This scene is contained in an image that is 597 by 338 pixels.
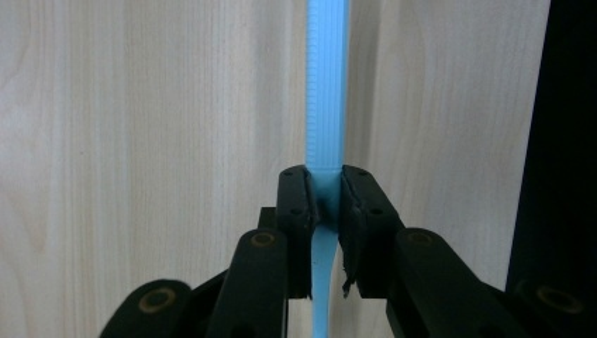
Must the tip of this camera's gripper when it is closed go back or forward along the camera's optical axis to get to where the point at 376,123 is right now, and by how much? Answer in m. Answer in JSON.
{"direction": "forward", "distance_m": 0.031}

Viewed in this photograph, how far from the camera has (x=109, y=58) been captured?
0.149 m

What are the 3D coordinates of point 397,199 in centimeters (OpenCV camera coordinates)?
(4.8, 1.5, 14.8)

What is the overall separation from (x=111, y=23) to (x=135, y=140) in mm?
57

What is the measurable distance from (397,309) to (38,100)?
0.625ft

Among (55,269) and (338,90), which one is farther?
(55,269)

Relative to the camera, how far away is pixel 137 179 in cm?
15.8

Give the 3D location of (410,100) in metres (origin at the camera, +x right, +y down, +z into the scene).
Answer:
(0.052, -0.032, 0.142)

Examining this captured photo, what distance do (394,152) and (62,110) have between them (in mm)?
169

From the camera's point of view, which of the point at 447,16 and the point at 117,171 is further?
the point at 117,171

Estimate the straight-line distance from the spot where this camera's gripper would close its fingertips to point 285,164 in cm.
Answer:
4.2

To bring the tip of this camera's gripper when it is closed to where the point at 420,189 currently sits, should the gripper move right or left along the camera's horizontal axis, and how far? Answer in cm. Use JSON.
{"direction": "right", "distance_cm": 4.9}

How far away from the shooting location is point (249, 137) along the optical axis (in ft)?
0.492

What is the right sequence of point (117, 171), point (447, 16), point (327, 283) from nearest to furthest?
point (327, 283) < point (447, 16) < point (117, 171)

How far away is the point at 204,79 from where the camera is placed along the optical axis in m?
0.147

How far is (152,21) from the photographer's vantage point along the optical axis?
145 mm

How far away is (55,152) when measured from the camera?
15.9 cm

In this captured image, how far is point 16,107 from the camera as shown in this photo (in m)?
0.157

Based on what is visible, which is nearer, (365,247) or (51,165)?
(365,247)

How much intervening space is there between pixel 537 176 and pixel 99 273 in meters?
0.239

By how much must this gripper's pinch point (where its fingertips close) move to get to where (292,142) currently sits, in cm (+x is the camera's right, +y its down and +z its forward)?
(-1.3, -2.0, 3.5)

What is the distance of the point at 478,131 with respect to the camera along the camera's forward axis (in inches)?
5.56

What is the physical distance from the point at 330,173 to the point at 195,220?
0.095 meters

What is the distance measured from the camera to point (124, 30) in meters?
0.147

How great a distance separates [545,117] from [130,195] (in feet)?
0.699

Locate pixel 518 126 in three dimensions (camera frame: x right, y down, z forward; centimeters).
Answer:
(10.1, -2.0, 14.0)

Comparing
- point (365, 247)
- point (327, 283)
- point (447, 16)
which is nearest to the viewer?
point (365, 247)
